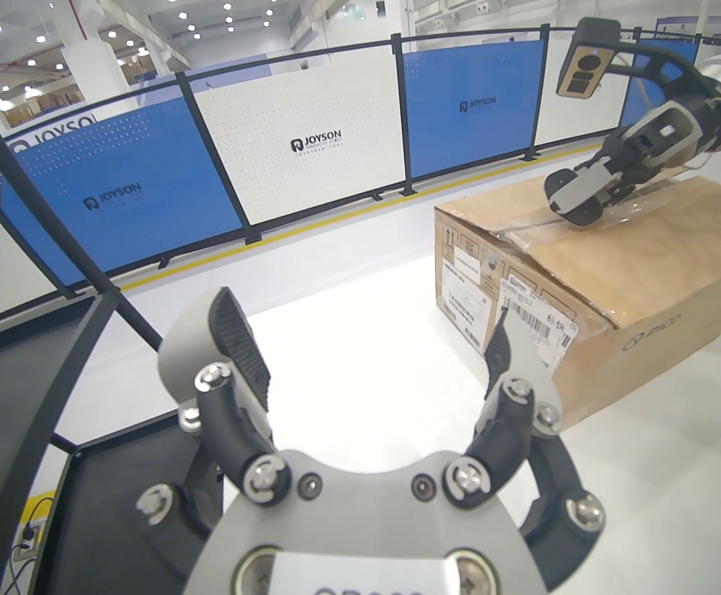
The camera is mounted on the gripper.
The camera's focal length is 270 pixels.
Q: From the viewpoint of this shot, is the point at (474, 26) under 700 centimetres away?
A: yes
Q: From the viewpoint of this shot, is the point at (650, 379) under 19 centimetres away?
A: no
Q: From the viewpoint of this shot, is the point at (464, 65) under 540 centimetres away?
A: yes
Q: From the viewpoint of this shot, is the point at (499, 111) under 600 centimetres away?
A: yes
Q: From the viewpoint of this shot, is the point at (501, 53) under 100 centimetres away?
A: no
